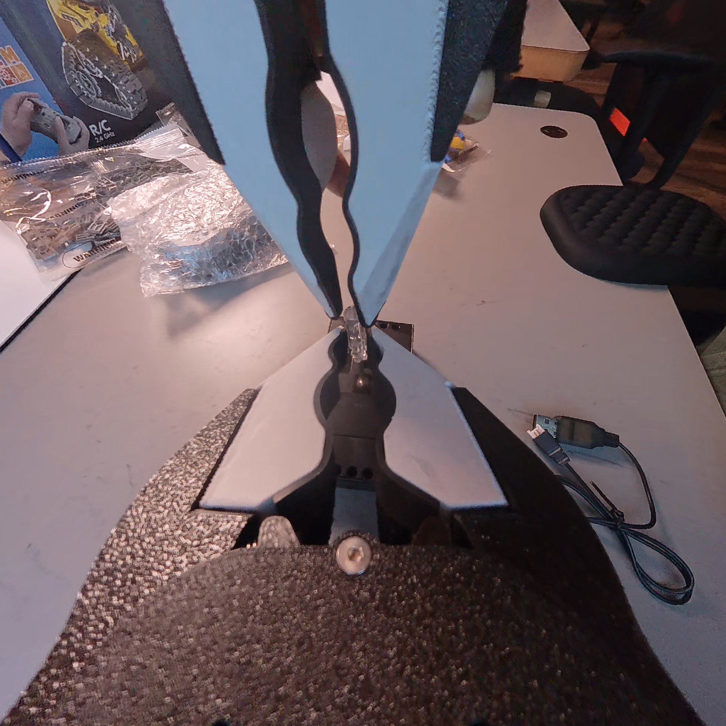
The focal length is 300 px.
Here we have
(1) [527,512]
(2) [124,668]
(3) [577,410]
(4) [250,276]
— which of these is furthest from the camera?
(4) [250,276]

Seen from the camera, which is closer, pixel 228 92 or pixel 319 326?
pixel 228 92

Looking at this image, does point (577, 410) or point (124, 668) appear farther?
point (577, 410)

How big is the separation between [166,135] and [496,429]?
1.494ft

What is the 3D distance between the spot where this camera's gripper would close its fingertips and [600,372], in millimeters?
183

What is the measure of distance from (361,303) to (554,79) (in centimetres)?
56.7

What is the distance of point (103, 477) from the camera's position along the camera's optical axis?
17.1 cm

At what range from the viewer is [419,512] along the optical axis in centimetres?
6.9

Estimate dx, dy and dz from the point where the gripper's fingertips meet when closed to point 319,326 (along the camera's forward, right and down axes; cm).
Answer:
(8.0, -3.3, -1.4)

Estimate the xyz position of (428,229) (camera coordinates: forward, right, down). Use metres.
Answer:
(0.299, 0.064, -0.131)

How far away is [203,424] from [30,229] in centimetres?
24.3

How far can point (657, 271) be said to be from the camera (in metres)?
0.257

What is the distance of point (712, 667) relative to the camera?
5.38 inches

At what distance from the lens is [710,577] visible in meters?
0.154

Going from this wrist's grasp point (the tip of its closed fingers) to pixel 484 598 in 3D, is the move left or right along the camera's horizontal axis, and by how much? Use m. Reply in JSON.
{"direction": "right", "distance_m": 0.019}

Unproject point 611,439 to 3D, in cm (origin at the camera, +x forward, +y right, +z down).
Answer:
(18.2, 14.8, 4.6)

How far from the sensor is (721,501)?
0.570 ft

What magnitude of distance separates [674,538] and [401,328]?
0.616ft

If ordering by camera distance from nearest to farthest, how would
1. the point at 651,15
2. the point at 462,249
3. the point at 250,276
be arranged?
1. the point at 250,276
2. the point at 462,249
3. the point at 651,15

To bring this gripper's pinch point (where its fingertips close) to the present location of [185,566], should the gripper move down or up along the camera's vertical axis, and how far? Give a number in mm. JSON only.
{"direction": "down", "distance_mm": 51}

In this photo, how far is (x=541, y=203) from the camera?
1.073ft

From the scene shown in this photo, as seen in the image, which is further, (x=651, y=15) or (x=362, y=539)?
(x=651, y=15)

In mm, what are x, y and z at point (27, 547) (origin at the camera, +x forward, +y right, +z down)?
(152, -168, 92)

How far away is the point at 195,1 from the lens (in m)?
0.067

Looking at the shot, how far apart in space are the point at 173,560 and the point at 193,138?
0.435m

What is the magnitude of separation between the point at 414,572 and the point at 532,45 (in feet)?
2.072

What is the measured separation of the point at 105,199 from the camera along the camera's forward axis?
0.913 feet
